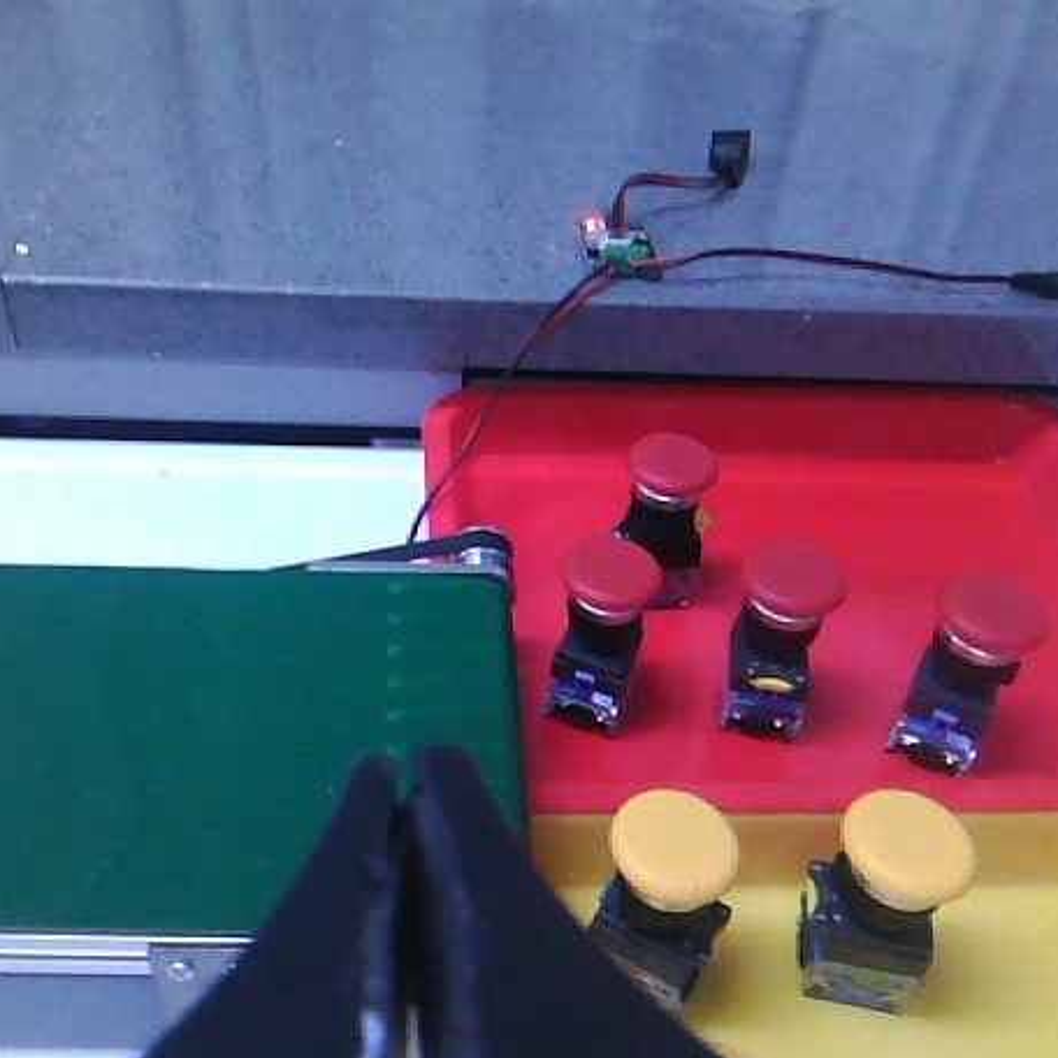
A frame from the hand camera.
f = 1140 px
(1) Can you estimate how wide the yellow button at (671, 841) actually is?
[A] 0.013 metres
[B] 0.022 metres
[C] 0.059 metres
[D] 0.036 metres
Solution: D
